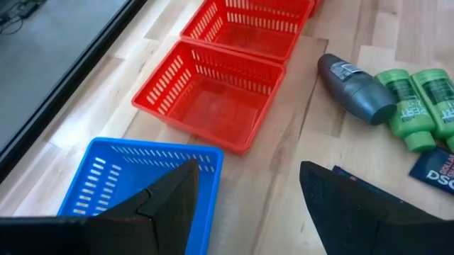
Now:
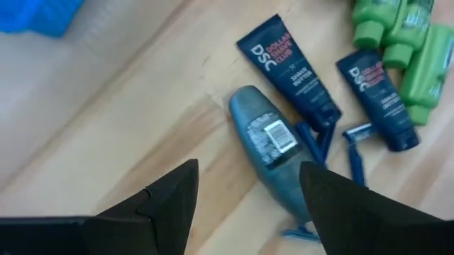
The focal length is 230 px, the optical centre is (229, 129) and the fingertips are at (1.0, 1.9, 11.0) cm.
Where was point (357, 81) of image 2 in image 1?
[442, 182]
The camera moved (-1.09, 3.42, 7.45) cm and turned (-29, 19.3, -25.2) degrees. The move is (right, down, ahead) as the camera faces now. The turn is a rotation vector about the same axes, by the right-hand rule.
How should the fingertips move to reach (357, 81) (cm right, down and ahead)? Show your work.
Same point in image 1: (442, 182)
Lens distortion: small
Corrected for the turn = (442, 182) rotated by (29, -19.3, 25.2) degrees = (314, 119)
Parallax in x = 314 - 357 = -43 px
Pixels from centre = 314 - 229 = 85 px
Depth = (focal length · move right - pixels from centre · move ahead) / parallax = (230 · (-1.09) - 85 · 7.45) / (-43) = (-250.7 - 633.25) / (-43) = -883.95 / (-43) = 20.6 cm
Right of the camera = (x - centre x) · depth / focal length = (357 - 229) · 20.6 / 230 = 11.5 cm
Down from the camera = (y - centre y) · depth / focal length = (81 - 129) · 20.6 / 230 = -4.3 cm
Offset = (right, down, depth) - fingertips = (11.5, -4.3, 20.6) - (1.0, 1.9, 11.0) = (10.5, -6.2, 9.6) cm
Between the fingers? no
